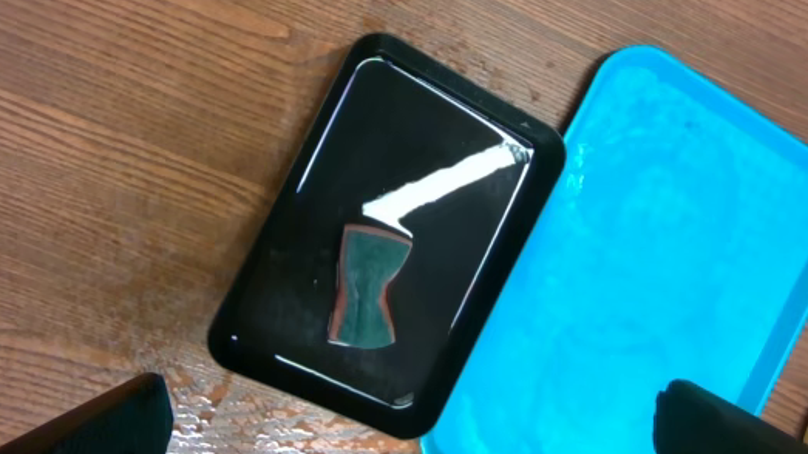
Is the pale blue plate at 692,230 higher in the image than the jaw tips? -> Yes.
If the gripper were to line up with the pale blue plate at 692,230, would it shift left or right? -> For the pale blue plate at 692,230, it's right.
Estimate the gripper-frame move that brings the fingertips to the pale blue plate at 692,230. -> It's 25.7 cm right, 13.6 cm down and 34.3 cm forward in the gripper's frame.
